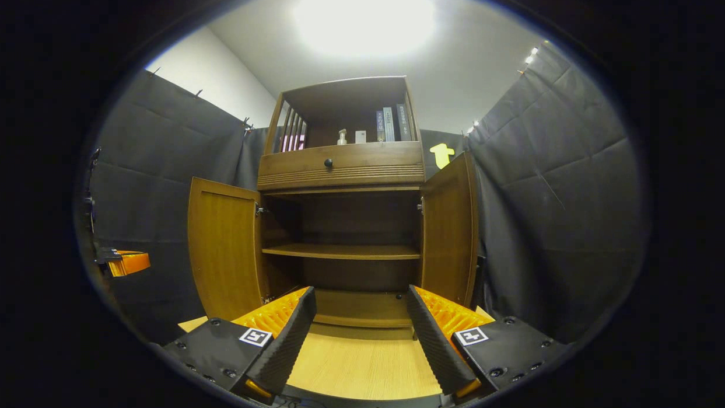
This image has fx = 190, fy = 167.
Is distance camera to the spot at (357, 142) smaller than 0.4 meters? -> No
Which is further into the scene, the spot at (280, 331) or the spot at (480, 215)? Tell me briefly. -> the spot at (480, 215)
Can you estimate how far the spot at (328, 109) is from the spot at (480, 215)? Tell me briefly. -> Straight line: 1.276 meters.
Where along the depth axis is the spot at (339, 297), counting from the camera? Tell me briefly. -> Close to 0.785 meters.
How much is the distance from the spot at (339, 297) to the spot at (476, 136)? Tell me briefly. -> 1.603 meters or so.
What's the camera's distance to the spot at (328, 109)? Tell me briefly. -> Somewhere near 0.892 meters.
Given the spot at (476, 136) and the spot at (332, 259), return the one farther from the camera. Tell me briefly. -> The spot at (476, 136), by depth.
